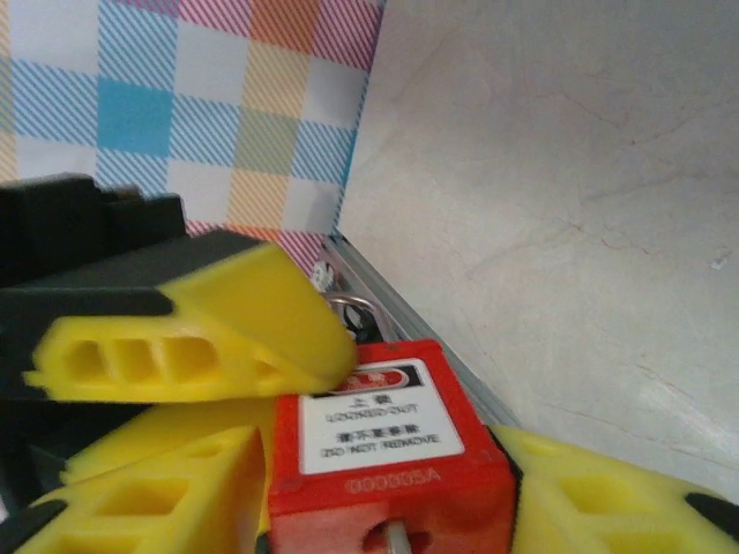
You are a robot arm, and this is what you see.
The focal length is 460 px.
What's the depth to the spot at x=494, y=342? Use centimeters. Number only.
37.5

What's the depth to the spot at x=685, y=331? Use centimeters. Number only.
24.1

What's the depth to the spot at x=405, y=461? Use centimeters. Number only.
7.2

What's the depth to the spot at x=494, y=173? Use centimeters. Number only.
38.7

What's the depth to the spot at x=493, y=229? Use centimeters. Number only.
38.3

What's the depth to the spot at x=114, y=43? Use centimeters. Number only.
54.9

